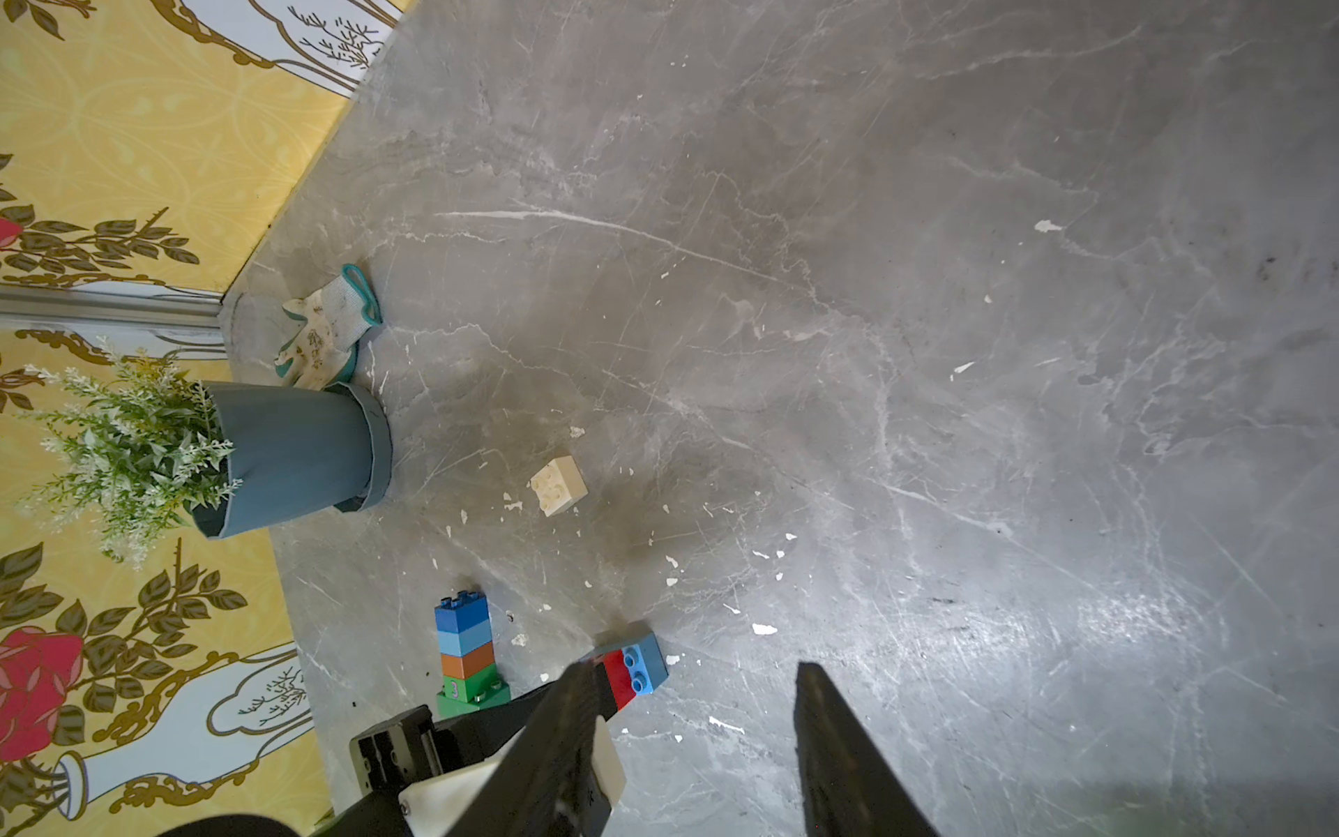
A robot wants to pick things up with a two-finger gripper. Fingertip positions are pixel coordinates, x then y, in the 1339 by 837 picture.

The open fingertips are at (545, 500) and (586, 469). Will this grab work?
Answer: Yes

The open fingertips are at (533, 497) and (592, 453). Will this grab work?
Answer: Yes

